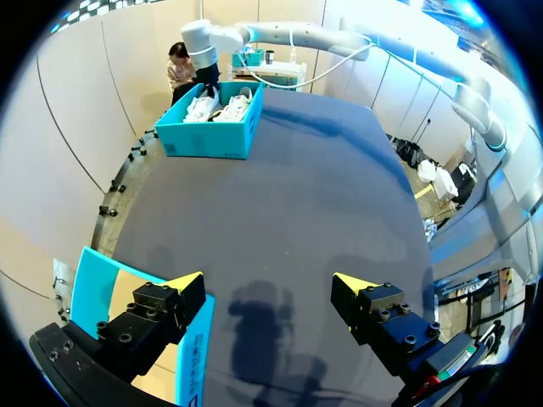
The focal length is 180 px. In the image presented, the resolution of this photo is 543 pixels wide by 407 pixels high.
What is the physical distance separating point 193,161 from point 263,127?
30.3 cm

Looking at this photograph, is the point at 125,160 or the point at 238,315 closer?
the point at 238,315

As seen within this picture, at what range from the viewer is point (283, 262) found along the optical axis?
393mm

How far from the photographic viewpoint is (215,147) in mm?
514

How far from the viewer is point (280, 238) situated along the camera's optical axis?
423 millimetres

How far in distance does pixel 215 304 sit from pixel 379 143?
87.4 cm

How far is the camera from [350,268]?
38.8cm

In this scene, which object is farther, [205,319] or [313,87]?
[313,87]

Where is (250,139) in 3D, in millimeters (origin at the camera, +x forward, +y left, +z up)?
(577, 64, 232)

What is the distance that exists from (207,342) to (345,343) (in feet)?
0.992

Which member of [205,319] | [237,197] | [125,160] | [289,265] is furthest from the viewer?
[125,160]

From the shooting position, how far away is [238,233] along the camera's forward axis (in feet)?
1.391

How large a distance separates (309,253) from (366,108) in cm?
103.3

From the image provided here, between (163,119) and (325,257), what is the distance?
0.642 metres

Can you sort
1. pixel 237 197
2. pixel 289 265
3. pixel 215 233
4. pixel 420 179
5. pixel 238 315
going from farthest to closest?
pixel 420 179
pixel 237 197
pixel 215 233
pixel 289 265
pixel 238 315

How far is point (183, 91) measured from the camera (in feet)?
4.273

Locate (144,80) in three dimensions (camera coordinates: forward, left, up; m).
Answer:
(1.372, 1.534, 1.561)

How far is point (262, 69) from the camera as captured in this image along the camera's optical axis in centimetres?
139.7

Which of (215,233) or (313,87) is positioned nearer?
(215,233)

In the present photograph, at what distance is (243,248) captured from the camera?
40.4cm

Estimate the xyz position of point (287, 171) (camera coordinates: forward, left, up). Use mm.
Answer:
(538, -54, 110)

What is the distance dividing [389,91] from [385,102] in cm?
17.0

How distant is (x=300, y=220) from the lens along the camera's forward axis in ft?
1.479
